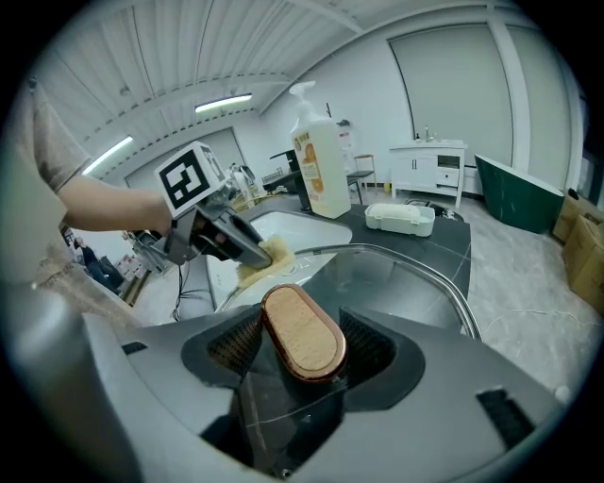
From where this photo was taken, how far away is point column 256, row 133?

407.8 centimetres

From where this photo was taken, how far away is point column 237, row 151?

405.8 centimetres

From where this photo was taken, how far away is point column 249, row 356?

7.1 centimetres

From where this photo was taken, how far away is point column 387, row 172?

228.3 centimetres

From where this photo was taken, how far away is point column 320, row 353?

6.2 centimetres

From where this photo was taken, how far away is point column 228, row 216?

19.4 centimetres

